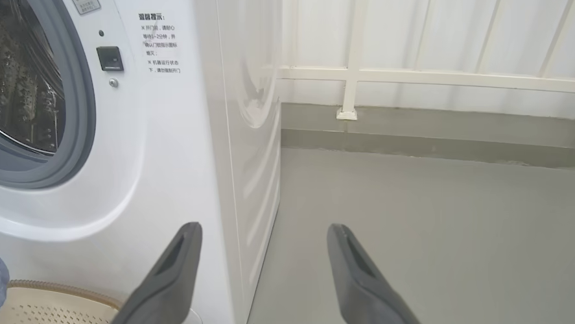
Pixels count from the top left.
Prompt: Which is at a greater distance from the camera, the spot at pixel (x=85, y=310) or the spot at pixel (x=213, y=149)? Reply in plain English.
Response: The farther one is the spot at pixel (x=85, y=310).

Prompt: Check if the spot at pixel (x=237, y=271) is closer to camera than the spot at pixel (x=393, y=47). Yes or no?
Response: Yes.

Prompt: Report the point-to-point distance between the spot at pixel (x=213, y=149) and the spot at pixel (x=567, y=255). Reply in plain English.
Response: Approximately 83.3 centimeters.

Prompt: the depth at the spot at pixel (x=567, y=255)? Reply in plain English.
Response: 72.3 centimeters from the camera.

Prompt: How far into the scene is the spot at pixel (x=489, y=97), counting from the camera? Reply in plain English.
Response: 123.8 centimeters or so.

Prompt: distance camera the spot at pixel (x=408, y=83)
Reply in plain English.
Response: That's 116.0 centimeters.

